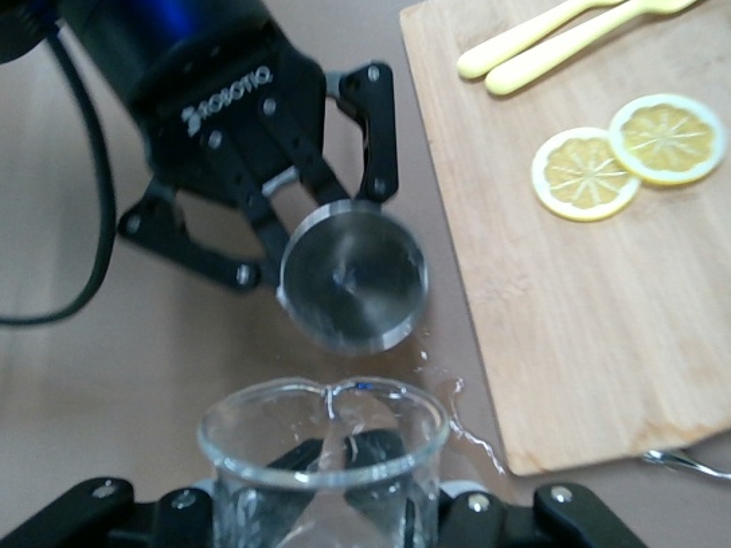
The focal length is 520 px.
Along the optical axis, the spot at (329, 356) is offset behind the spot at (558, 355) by 62 millimeters.
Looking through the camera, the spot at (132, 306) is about 389 millimeters away.
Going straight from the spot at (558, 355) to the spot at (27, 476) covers 359 millimeters.
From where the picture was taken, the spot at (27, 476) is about 363 millimeters away.
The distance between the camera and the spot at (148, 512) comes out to 110 millimeters.
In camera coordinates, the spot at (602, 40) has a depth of 317 millimeters.
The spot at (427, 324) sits 307 millimeters from the camera.
